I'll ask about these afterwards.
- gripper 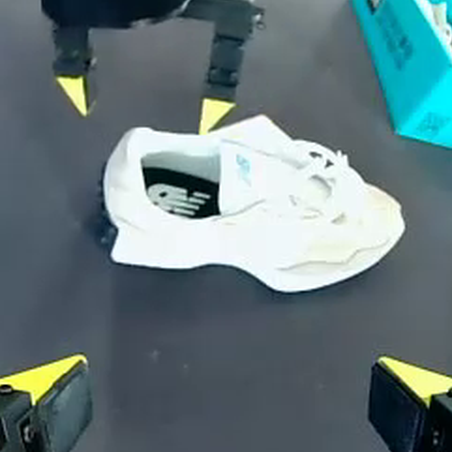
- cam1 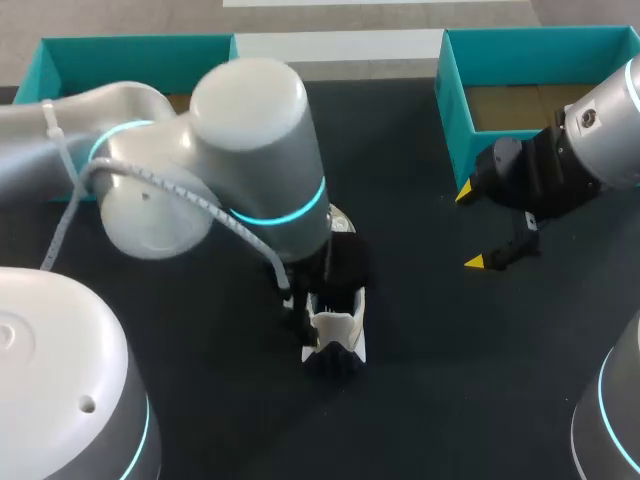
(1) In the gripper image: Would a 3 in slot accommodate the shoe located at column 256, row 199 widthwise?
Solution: No.
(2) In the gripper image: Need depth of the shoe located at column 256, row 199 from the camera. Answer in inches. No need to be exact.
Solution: 12 in.
